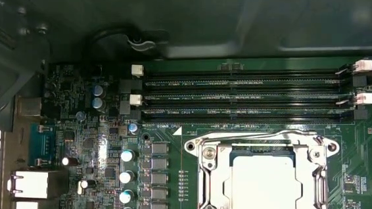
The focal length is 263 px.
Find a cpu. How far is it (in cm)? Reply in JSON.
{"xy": [264, 188], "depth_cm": 16.8}
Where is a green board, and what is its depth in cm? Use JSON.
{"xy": [105, 179], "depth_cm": 19.0}
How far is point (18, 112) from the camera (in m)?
0.174
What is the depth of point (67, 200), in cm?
19.2
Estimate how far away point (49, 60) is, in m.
0.198
